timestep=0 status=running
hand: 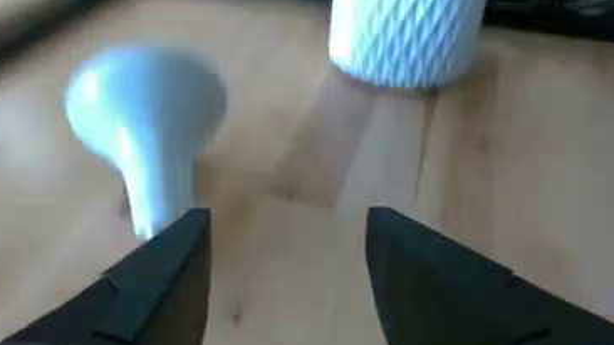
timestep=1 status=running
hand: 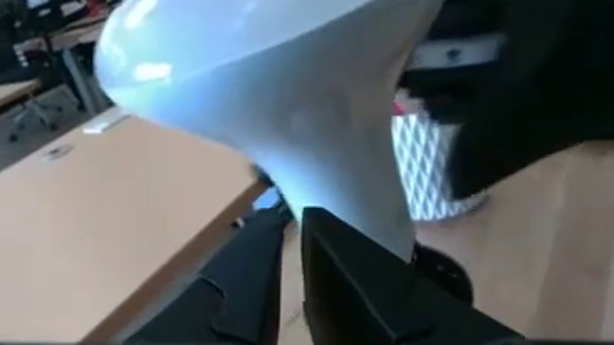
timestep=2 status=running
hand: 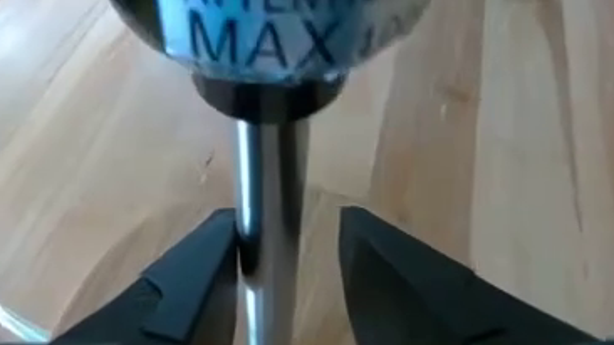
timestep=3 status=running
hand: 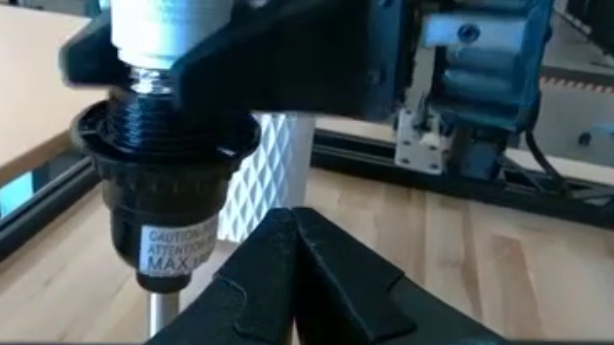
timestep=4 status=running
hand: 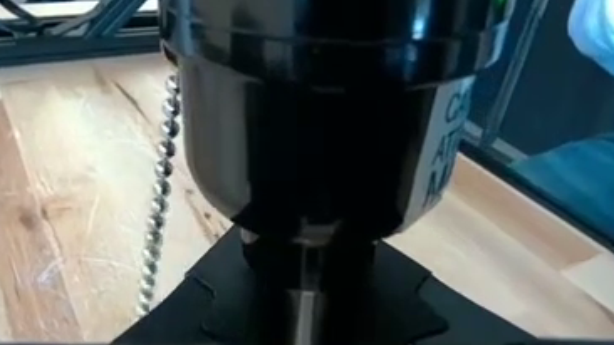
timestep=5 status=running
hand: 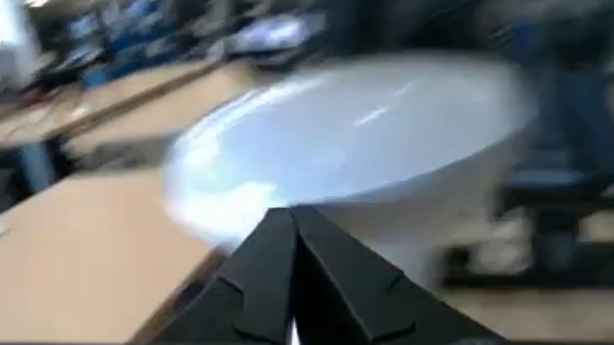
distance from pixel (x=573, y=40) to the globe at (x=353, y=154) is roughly 14 cm
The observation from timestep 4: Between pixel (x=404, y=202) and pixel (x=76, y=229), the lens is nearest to pixel (x=404, y=202).
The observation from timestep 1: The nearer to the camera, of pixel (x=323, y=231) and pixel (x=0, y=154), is pixel (x=323, y=231).
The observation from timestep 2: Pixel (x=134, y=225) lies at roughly 23 cm from the camera.
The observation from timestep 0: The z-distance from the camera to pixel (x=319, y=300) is 27 cm.
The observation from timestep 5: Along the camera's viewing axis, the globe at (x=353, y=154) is 14 cm out.
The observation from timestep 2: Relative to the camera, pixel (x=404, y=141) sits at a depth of 26 cm.
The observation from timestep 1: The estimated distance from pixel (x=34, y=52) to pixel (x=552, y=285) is 369 cm.
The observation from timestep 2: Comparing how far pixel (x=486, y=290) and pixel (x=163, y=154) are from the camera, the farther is pixel (x=163, y=154).
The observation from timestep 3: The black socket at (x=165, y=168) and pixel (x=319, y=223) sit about 6 cm from each other.
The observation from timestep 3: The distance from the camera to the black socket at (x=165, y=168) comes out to 14 cm.
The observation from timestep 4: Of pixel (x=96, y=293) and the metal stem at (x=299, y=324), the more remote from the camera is pixel (x=96, y=293).
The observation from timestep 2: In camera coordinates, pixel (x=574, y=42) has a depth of 31 cm.
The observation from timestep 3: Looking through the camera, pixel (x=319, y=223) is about 10 cm away.
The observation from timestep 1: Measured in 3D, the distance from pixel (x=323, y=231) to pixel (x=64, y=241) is 79 cm.
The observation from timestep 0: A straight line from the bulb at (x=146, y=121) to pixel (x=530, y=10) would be 43 cm long.
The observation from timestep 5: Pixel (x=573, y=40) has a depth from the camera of 23 cm.
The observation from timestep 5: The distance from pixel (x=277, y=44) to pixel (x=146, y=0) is 518 cm.
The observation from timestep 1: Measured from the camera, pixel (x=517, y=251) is 51 cm away.
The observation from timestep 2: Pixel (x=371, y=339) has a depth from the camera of 9 cm.
